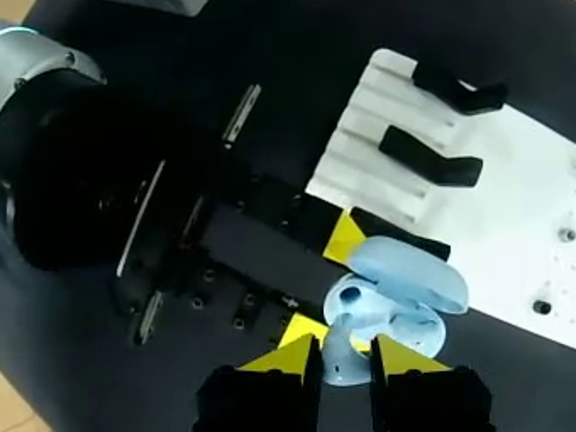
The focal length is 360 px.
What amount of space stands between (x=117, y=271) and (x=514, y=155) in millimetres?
272

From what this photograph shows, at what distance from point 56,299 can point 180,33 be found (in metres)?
0.278

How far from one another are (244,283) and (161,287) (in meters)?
0.037

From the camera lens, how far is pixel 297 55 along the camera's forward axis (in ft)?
0.900

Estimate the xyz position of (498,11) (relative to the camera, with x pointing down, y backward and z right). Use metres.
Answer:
(-0.193, -0.249, 0.185)

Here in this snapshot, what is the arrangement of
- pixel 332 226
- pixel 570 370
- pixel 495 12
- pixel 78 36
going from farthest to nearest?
pixel 78 36, pixel 495 12, pixel 570 370, pixel 332 226

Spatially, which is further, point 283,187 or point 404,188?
point 404,188

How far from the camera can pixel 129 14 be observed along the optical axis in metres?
0.313

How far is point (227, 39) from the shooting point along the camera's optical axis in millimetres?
287

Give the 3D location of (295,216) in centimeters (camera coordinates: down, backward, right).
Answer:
(0.0, -14.5, 0.3)

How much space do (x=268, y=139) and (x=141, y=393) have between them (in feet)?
0.798

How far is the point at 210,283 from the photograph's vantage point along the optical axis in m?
0.151

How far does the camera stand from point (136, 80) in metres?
0.300

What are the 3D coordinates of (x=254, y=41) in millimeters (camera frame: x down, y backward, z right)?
(-148, -282, -34)

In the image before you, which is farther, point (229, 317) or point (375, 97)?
point (375, 97)

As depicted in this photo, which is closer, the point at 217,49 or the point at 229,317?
the point at 229,317

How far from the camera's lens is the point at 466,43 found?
0.251 m

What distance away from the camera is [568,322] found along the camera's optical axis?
0.692 feet

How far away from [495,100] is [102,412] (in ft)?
1.406

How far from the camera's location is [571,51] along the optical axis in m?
0.232

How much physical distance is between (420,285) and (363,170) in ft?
0.480

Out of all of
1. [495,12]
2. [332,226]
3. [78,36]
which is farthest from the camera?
[78,36]

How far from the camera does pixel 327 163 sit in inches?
10.06
